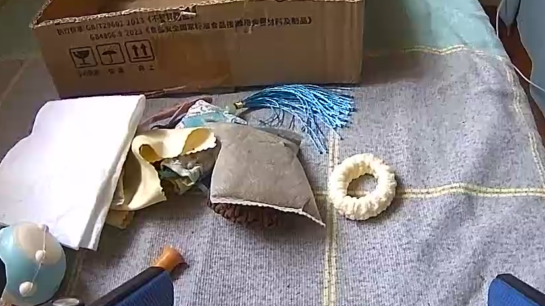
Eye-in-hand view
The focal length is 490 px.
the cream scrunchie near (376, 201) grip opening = 4.3 cm
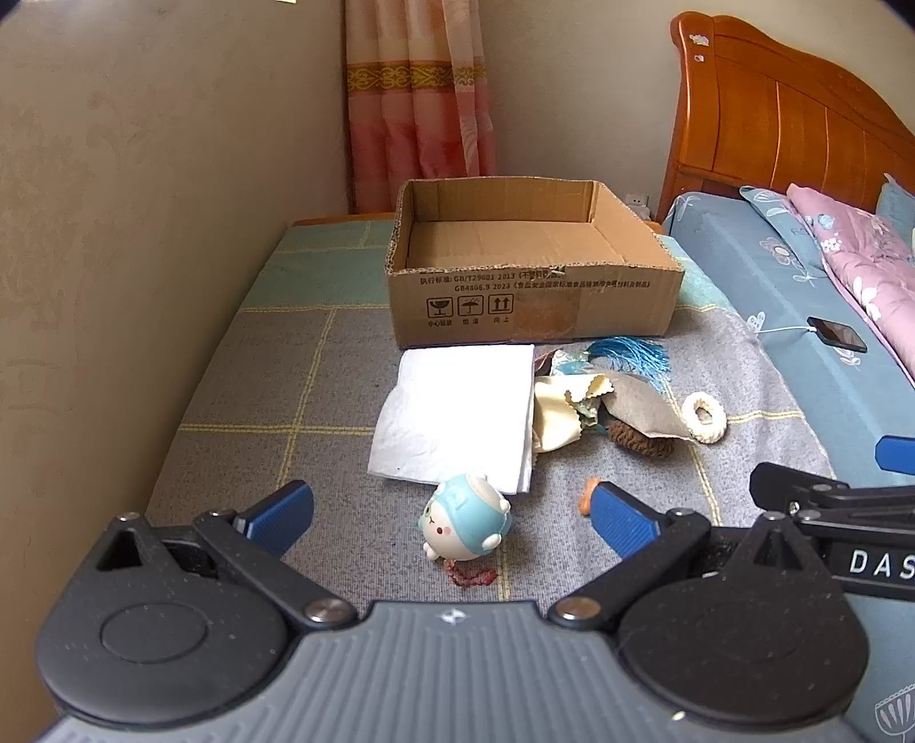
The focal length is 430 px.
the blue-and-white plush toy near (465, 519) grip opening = 5.0 cm
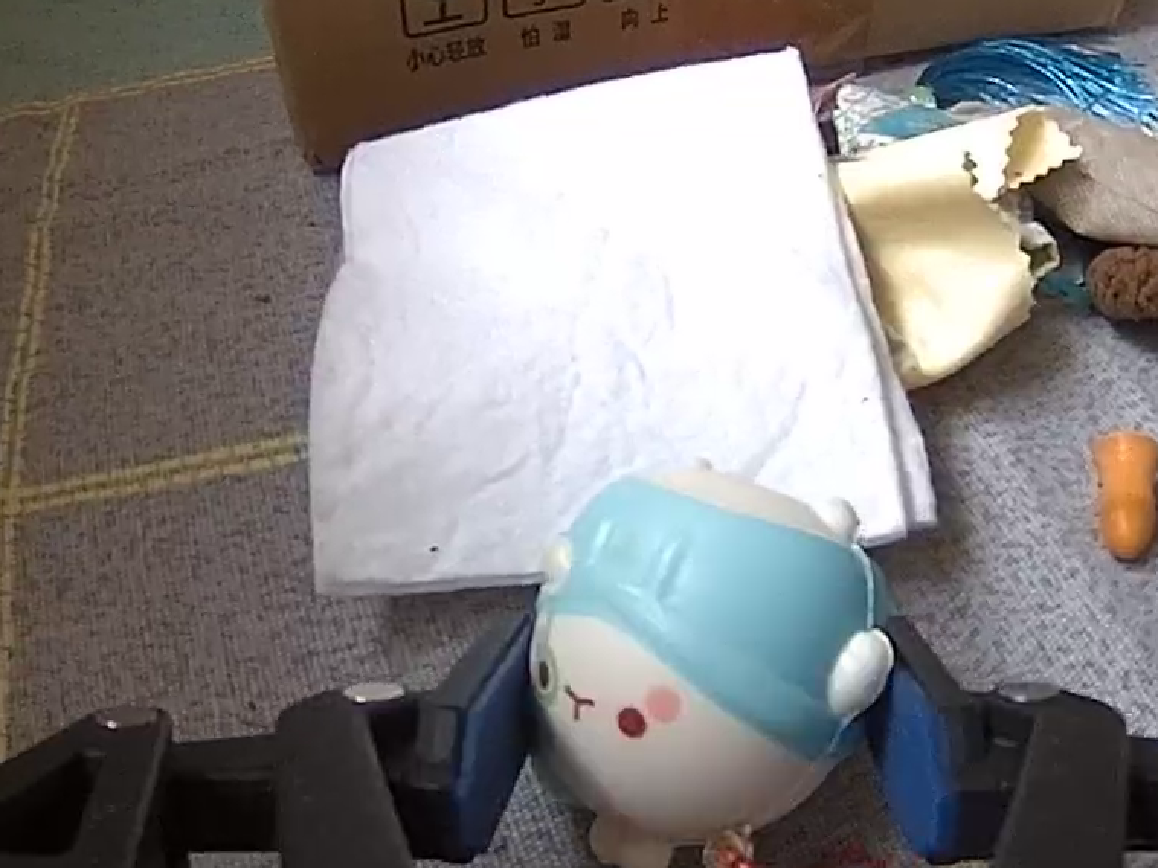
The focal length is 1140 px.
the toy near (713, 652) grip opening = 4.3 cm
